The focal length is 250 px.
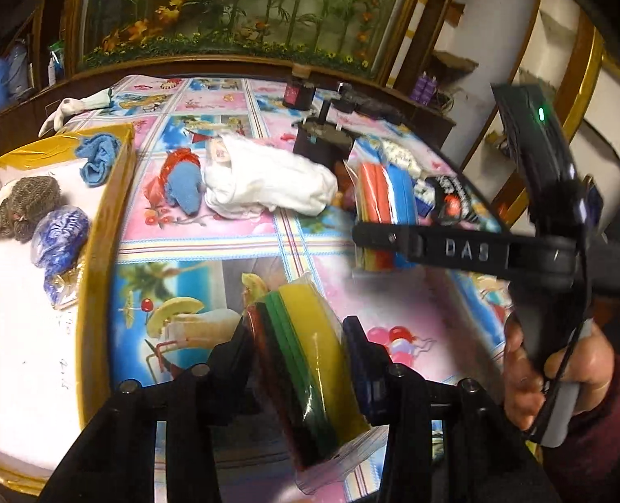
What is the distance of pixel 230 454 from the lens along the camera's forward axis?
9.3 centimetres

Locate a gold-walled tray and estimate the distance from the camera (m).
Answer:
(103,235), 0.121 m

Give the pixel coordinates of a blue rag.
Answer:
(99, 162)

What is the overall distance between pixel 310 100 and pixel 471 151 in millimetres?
1160

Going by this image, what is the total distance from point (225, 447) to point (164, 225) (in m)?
0.164

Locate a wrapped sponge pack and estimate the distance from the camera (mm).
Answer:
(311,357), 93 mm

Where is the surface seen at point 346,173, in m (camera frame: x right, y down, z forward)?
(0.037, -0.079, 0.243)

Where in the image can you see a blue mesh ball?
(60,235)

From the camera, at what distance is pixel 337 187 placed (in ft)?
0.772

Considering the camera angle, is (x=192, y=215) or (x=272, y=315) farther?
(x=192, y=215)

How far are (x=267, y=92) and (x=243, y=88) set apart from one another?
58 millimetres

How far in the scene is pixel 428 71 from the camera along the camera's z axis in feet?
3.875

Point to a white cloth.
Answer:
[266,186]

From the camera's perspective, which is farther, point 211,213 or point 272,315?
point 211,213

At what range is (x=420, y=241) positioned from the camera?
0.103 m

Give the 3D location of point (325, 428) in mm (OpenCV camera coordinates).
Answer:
(6, 64, 74)

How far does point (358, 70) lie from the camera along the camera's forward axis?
3.888 feet

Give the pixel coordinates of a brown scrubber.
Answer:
(30, 202)

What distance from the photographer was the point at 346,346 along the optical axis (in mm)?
97

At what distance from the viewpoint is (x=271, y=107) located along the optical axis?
40.8 cm

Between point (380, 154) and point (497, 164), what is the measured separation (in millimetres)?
1252

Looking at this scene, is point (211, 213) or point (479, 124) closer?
point (211, 213)

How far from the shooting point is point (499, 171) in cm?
108.9
